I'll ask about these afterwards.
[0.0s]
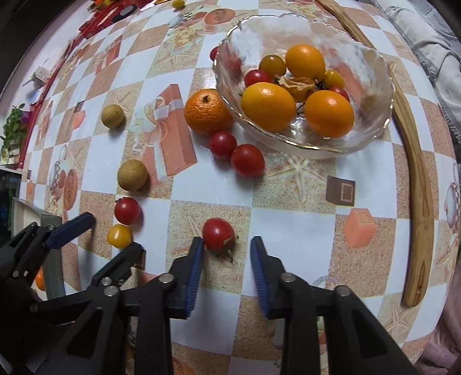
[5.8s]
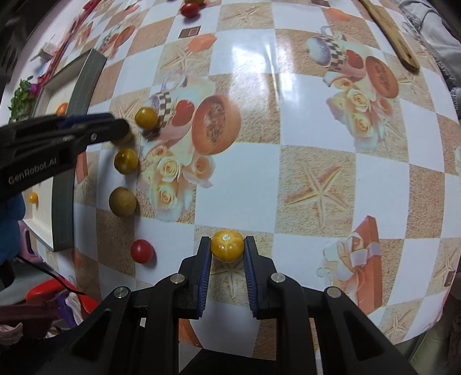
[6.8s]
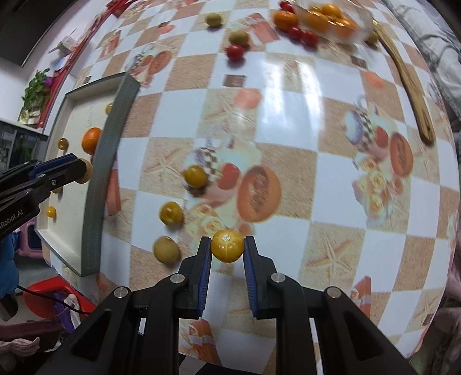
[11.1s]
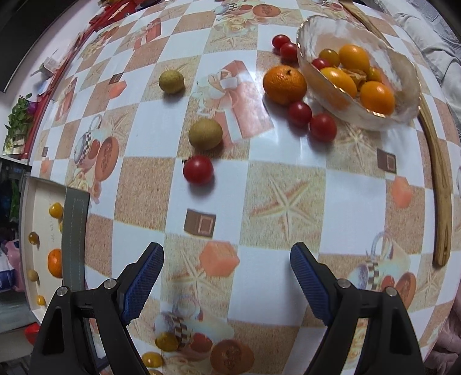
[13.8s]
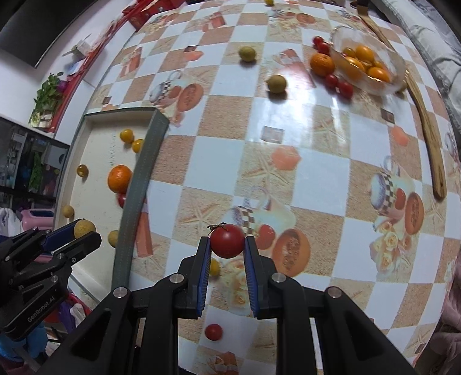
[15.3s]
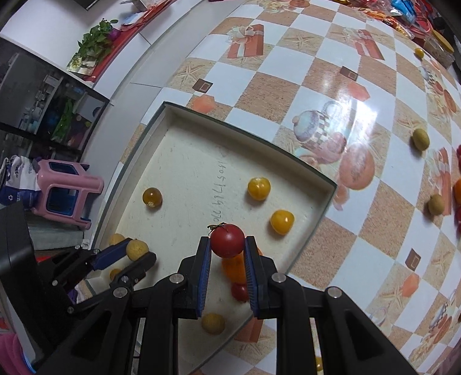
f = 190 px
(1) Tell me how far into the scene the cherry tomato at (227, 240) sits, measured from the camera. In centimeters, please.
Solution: 11.2
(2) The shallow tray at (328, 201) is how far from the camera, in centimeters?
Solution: 14.2
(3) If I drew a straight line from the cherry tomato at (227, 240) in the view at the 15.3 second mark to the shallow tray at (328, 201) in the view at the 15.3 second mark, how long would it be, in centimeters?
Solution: 9.2
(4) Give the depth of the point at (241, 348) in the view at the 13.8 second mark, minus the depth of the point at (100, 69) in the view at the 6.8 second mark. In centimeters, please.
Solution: -10.5
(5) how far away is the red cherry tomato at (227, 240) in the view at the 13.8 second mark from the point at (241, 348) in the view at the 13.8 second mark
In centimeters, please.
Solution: 17.2
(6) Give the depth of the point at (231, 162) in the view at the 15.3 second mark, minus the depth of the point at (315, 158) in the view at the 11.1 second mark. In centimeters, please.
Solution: 6.0
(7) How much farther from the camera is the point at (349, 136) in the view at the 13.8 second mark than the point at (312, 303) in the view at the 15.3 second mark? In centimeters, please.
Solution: 12.3
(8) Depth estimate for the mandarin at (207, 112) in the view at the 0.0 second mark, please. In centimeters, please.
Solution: 12.0
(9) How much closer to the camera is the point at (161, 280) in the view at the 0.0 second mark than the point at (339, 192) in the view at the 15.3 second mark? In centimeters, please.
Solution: 9.5
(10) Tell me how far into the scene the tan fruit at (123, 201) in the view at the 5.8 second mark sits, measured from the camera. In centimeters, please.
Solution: 14.1
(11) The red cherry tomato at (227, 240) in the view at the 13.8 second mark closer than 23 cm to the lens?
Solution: yes
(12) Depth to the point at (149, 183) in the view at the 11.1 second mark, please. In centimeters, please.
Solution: 16.2
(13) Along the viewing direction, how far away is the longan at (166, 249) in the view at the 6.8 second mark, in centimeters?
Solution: 16.5
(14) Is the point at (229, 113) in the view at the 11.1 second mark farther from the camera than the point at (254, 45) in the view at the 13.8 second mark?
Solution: no
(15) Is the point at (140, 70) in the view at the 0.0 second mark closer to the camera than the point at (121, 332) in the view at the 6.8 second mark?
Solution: no
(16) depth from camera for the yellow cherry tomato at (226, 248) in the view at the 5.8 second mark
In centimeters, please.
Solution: 10.3
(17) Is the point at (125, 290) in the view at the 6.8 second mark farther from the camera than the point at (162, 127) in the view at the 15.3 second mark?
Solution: no
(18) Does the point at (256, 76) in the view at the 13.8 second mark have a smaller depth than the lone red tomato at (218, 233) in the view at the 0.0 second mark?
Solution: no
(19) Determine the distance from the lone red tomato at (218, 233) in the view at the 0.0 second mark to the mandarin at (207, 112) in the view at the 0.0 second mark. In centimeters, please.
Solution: 8.1
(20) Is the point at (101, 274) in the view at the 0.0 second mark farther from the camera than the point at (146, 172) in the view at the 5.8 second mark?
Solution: no
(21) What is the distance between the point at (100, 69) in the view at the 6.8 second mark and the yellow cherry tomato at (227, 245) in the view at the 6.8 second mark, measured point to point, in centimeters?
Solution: 43.3
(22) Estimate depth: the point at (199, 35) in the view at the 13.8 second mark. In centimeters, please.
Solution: 28.8
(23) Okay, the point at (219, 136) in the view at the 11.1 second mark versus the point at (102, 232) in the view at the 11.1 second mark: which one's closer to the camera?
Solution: point at (219, 136) in the view at the 11.1 second mark
